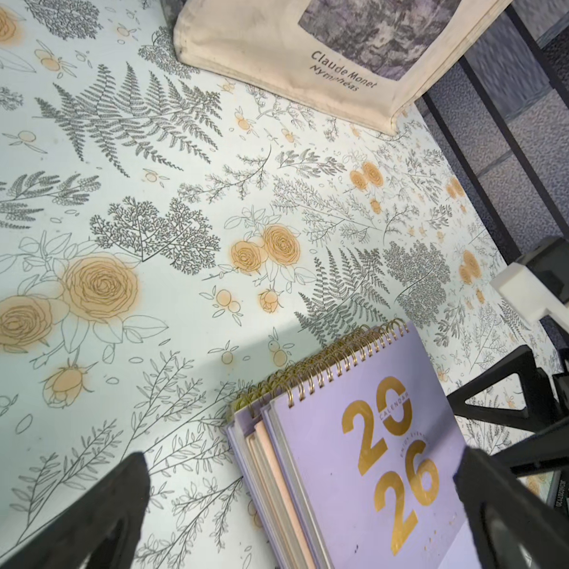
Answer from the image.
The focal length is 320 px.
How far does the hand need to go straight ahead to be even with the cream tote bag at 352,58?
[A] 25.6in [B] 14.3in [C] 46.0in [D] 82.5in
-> [B] 14.3in
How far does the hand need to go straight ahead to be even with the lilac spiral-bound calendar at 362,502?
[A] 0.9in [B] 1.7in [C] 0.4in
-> [B] 1.7in
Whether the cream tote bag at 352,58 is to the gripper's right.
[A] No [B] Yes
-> [B] Yes
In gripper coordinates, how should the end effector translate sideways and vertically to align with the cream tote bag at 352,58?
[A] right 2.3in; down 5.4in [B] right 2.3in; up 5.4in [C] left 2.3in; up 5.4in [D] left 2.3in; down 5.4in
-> [B] right 2.3in; up 5.4in
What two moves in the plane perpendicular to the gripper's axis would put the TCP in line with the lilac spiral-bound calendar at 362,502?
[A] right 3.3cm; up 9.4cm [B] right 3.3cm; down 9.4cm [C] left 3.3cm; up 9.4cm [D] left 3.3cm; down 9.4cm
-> [B] right 3.3cm; down 9.4cm
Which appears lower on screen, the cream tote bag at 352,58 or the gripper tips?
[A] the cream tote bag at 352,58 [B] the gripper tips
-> [B] the gripper tips
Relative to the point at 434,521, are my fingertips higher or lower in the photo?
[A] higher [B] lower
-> [A] higher
